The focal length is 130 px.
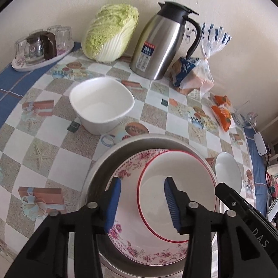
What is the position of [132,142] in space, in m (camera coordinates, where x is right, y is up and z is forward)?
(-0.010, -0.005, 0.191)

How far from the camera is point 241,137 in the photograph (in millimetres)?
431

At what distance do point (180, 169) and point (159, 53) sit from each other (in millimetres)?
324

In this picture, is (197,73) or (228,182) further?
(197,73)

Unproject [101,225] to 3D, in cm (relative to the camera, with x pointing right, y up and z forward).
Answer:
(-2.2, -5.0, 6.1)

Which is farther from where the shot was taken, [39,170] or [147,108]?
[147,108]

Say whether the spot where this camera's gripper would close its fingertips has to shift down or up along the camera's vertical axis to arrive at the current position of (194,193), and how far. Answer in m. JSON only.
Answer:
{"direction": "down", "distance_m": 0.035}

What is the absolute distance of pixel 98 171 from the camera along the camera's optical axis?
0.517 ft

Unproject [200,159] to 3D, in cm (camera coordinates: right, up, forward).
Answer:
(11.0, -3.5, 21.6)

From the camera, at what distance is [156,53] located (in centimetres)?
31.6

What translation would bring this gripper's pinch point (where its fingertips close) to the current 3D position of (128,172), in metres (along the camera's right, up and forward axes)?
(-0.017, -0.005, 0.055)

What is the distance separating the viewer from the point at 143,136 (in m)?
0.200

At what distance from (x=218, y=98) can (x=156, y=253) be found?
1.818 ft

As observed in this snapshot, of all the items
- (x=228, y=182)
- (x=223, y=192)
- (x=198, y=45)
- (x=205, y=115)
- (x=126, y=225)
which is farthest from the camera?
(x=205, y=115)

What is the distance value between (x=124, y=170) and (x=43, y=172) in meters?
0.146

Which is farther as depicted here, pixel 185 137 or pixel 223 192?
pixel 185 137

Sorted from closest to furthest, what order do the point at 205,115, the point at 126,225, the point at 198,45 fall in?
the point at 126,225
the point at 198,45
the point at 205,115

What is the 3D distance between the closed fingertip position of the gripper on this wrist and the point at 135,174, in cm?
6.6

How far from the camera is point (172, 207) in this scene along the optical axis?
8.3 centimetres

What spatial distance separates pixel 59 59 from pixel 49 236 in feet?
1.584

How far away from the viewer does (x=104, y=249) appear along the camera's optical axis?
11.0cm

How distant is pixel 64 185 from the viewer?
182mm

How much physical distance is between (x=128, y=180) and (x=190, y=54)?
36.3 cm

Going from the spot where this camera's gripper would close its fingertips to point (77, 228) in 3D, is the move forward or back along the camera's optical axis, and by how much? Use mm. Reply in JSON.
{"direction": "back", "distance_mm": 75}

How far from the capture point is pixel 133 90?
1.114 ft

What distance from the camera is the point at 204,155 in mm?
308

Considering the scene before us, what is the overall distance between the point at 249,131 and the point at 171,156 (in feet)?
2.006
